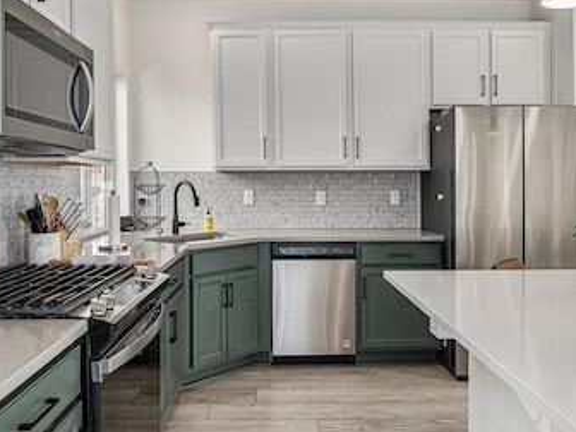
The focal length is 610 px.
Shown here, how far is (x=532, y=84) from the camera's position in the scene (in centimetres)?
432

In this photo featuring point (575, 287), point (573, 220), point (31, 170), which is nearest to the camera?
point (575, 287)

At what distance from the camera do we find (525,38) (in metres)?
4.30

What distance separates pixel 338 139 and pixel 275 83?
60 cm

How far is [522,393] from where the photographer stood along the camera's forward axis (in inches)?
43.7

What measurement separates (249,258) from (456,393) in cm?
150

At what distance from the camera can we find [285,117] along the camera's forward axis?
4.28 meters

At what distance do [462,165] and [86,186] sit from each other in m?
2.43

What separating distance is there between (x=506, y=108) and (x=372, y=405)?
6.54ft

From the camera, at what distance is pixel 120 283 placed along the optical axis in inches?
86.2

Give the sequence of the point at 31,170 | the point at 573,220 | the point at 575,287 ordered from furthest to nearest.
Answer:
the point at 573,220
the point at 31,170
the point at 575,287

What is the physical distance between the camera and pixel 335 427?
3126 millimetres

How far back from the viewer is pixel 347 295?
13.6 ft

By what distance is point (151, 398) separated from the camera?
7.55 ft

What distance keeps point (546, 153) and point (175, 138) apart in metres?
2.61

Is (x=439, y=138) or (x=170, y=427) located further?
(x=439, y=138)

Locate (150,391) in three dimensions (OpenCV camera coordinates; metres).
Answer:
(-0.50, 0.63, 2.26)

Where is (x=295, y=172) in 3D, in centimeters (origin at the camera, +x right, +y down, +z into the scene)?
(6, -33, 456)

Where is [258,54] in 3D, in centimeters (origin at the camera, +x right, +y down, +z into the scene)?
(-21, -115, 424)

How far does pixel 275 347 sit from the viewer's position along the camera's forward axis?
13.6ft

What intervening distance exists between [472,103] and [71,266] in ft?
9.88

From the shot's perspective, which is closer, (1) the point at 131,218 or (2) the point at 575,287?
(2) the point at 575,287

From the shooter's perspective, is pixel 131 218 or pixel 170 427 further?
pixel 131 218
